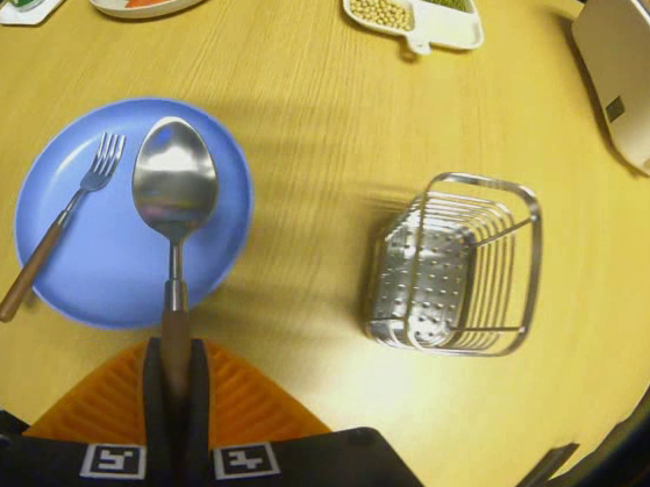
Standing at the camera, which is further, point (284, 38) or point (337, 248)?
point (284, 38)

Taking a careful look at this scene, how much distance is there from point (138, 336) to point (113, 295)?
0.042 meters

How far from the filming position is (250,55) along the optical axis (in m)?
0.318

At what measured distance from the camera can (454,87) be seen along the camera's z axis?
32.8 cm

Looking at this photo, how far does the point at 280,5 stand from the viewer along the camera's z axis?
341 millimetres

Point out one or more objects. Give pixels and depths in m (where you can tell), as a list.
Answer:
- spoon (175, 195)
- bench (311, 100): 0.309 m
- fork (45, 246): 0.234 m
- wire cutlery holder (456, 263)
- blue plate (125, 240): 0.265 m
- white toaster (642, 71)

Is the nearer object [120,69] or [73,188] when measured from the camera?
[73,188]

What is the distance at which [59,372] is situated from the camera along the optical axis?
24.1cm

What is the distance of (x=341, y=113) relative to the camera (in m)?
0.308

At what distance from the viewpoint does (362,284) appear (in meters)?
0.276

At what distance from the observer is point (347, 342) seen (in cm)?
26.5

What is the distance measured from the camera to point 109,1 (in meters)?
0.320

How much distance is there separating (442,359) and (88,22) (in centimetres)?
55.2

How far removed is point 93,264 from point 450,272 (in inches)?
10.77

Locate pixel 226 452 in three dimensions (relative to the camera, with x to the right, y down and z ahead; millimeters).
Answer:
(-16, 53, 70)

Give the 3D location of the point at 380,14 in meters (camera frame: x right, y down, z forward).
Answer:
(0.082, -0.257, 0.327)

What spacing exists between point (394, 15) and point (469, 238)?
0.848ft

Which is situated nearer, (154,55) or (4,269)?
(4,269)
